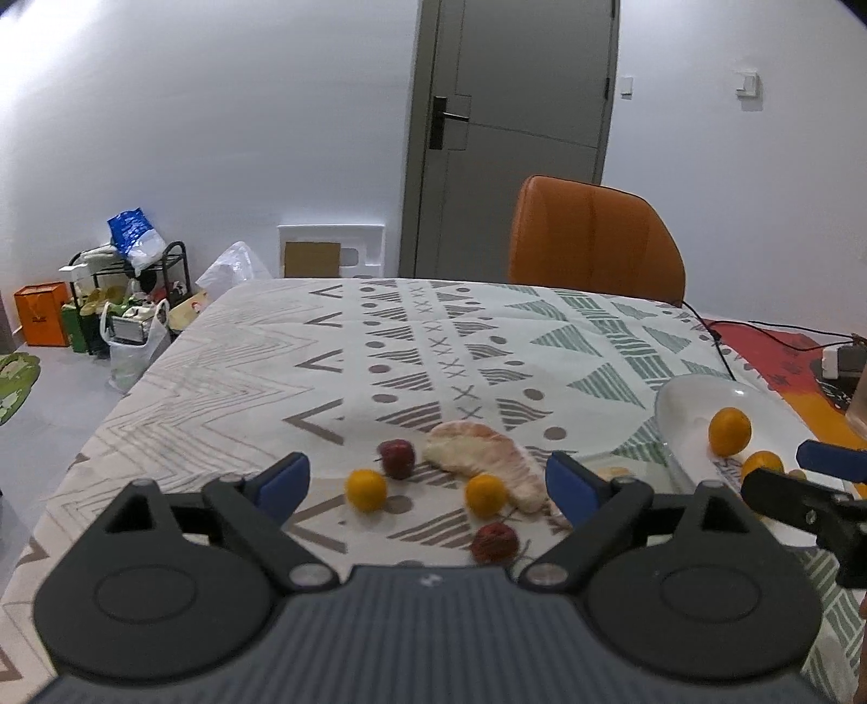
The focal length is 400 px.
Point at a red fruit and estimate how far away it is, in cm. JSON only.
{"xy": [397, 458], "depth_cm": 24.0}
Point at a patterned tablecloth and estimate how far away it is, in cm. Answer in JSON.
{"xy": [244, 369], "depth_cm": 32.7}
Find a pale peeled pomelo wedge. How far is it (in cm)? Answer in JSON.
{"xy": [488, 466], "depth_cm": 24.5}
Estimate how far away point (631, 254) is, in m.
0.823
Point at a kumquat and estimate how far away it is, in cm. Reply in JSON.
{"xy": [366, 489], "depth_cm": 21.6}
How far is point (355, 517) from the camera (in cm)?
21.5
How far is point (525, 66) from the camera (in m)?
1.328
